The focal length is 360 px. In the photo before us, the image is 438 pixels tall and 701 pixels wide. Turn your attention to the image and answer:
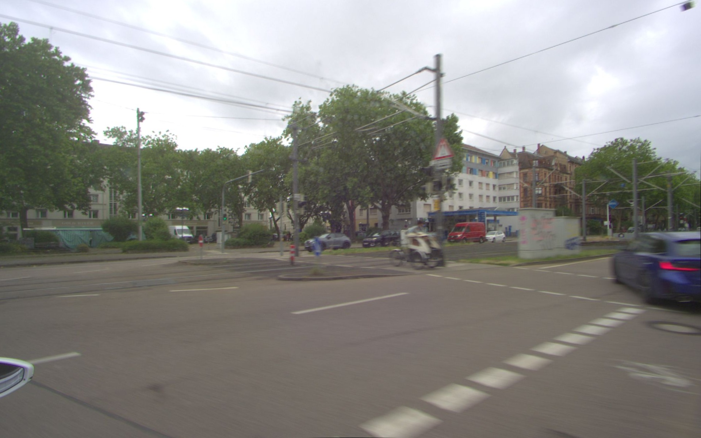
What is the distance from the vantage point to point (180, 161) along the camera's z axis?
2133 inches

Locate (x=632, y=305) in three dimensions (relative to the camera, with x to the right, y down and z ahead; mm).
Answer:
(5596, 1533, 7137)

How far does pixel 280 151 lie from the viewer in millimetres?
61729

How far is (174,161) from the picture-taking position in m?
55.0

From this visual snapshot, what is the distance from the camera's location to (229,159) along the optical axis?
6405cm

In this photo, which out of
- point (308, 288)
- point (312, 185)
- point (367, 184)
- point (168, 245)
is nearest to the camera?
point (308, 288)

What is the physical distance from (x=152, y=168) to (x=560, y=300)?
57417mm

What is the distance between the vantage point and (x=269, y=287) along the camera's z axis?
8.97 meters

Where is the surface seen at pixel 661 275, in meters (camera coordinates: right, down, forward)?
(5.73, 0.87, 6.60)

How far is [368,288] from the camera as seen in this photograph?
343 inches

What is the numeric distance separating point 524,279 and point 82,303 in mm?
10851

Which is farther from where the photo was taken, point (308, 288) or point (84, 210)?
point (84, 210)

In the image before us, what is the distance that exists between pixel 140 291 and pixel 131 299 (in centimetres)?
105

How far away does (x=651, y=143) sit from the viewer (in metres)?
76.8

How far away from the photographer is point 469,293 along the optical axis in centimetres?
825

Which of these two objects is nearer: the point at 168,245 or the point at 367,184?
the point at 168,245

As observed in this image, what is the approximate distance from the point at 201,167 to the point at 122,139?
39.5ft

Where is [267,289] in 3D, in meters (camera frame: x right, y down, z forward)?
(-2.00, 1.48, 8.59)

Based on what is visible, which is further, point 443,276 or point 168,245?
point 168,245

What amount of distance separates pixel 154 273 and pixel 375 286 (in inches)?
319

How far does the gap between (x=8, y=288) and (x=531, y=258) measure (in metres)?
17.2

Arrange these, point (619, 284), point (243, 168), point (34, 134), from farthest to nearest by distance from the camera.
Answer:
1. point (243, 168)
2. point (34, 134)
3. point (619, 284)

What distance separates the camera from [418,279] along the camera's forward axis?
10208mm
